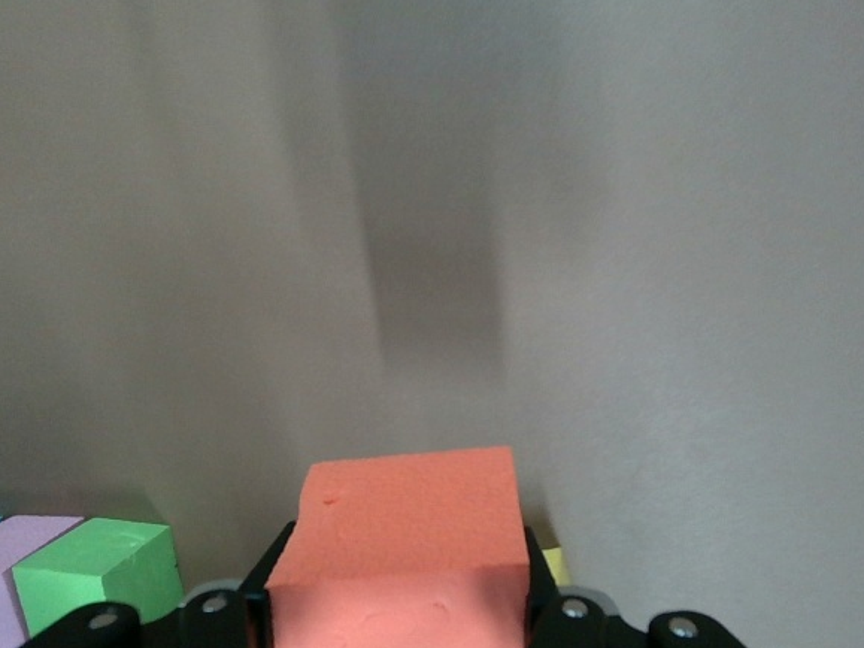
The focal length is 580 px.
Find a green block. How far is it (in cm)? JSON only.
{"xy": [121, 562], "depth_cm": 33.2}
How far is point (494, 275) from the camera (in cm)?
28.1
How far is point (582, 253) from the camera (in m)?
0.269
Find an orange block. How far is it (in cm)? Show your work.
Location: (397, 586)
Endpoints: (270, 576), (527, 576)
Apparent size = 527 − 270 = 257 px
True size ≈ 5.6 cm
Distance = focal length × true size / apparent size = 580 × 5.6 / 257 = 12.6 cm
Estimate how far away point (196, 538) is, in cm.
36.8
